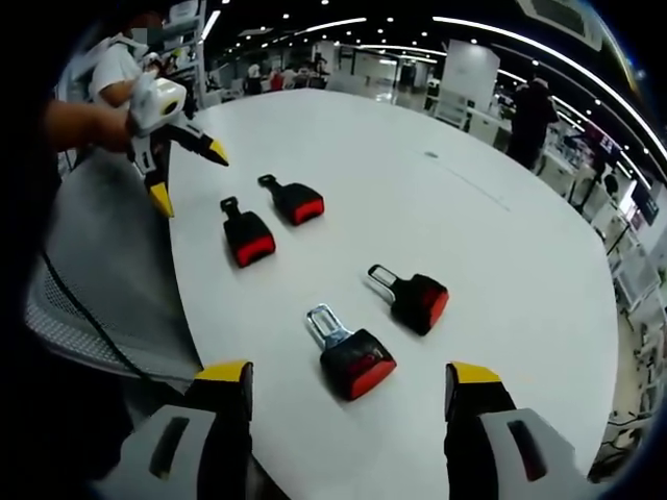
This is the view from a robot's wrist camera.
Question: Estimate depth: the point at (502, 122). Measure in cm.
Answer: 202.8 cm.

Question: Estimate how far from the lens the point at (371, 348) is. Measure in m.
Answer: 0.164 m.

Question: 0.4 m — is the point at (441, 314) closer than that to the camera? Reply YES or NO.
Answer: YES.

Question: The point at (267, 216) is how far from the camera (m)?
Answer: 0.306 m.

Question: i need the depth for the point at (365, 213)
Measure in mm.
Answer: 323 mm.

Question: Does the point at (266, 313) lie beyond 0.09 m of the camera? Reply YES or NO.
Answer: YES.

